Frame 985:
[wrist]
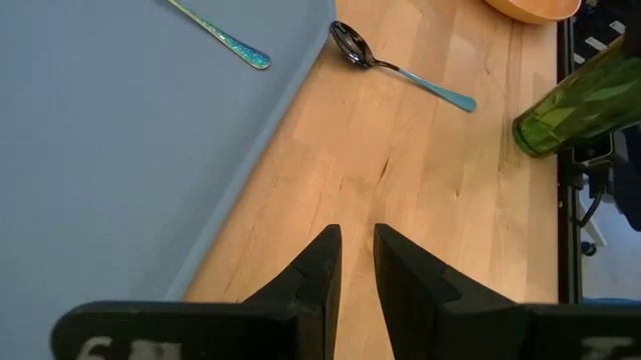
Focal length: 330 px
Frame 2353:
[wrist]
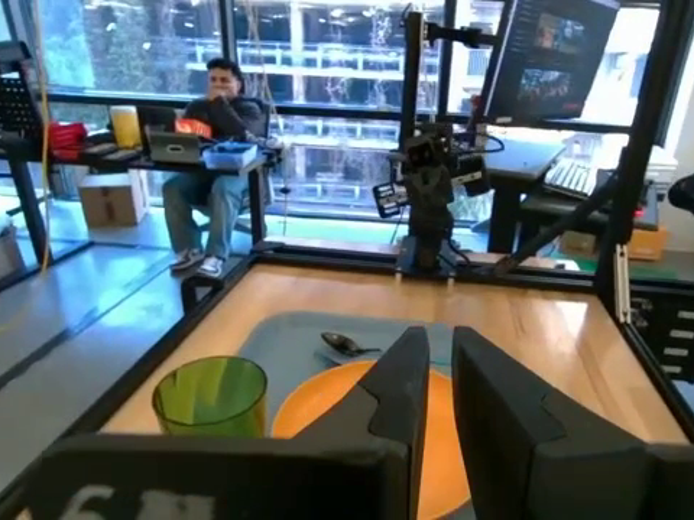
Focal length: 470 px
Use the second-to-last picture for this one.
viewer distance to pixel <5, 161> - 0.227 m
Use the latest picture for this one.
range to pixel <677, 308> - 0.875 m
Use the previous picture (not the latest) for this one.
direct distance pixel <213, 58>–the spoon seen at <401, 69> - 0.209 m
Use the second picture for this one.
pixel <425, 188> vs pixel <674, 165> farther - pixel <674, 165>
